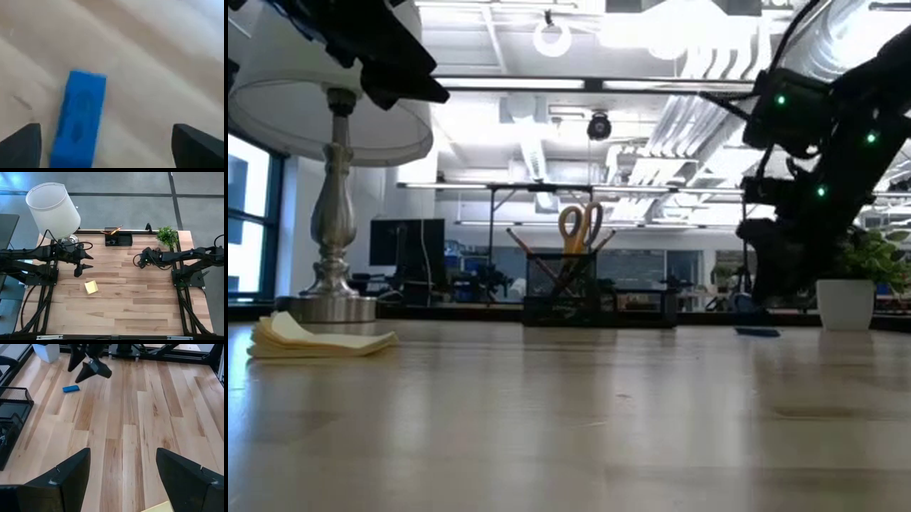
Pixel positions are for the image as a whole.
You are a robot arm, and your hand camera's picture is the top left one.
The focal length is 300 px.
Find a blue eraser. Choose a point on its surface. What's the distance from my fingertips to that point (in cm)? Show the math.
Where the fingertips would meet: at (111, 134), depth ≈ 10.9 cm
Blue eraser: at (78, 121), depth ≈ 14.6 cm
Ahead = object depth − fingertip depth = 14.6 − 10.9 = 3.7 cm
Right of the fingertips ≈ -1.2 cm
Down from the fingertips ≈ 0.0 cm
Distance = √(ahead² + right² + down²) = √(3.7² + (-1.2)² + 0.0²) = 3.9 cm
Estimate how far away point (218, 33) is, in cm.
18.2
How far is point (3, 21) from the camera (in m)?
0.16
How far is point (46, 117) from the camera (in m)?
0.15
